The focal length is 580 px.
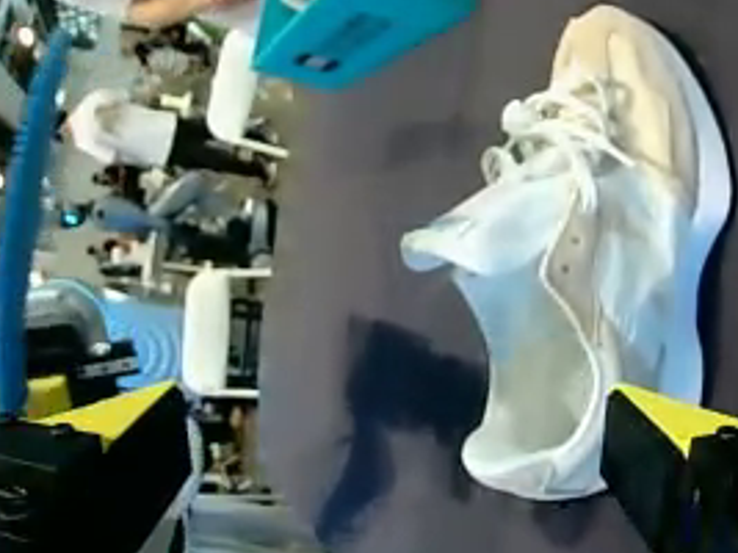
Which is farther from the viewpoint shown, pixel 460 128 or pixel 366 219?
pixel 366 219

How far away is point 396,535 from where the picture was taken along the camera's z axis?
1.873 feet

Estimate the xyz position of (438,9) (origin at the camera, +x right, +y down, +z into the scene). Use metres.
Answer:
(0.068, -0.262, 0.528)

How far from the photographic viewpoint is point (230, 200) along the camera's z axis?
156.69 inches

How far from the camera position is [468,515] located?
0.466m

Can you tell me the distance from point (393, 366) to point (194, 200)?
3.311m

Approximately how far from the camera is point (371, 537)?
62.2cm

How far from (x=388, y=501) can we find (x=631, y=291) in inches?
16.79

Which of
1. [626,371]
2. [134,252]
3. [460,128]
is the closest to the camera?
[626,371]

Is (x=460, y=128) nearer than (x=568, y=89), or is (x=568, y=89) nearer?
(x=568, y=89)

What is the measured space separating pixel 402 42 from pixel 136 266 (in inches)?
173.08

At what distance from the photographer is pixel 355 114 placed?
769 mm

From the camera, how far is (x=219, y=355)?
197.4cm

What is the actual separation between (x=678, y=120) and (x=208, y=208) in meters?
3.821

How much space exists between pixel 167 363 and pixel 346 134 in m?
2.825

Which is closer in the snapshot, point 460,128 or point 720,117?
point 720,117

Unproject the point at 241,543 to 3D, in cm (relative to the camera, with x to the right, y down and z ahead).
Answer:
(-42.0, 89.3, 175.6)

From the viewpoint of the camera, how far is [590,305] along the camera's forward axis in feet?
0.810

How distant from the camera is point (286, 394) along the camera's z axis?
0.928m

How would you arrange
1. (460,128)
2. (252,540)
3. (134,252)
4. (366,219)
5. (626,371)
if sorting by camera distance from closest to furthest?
(626,371) < (460,128) < (366,219) < (252,540) < (134,252)

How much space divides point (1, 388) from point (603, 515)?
346 millimetres

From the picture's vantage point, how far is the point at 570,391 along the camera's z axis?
0.922 feet

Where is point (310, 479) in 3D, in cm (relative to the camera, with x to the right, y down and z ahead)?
(-8.5, 29.7, 80.9)
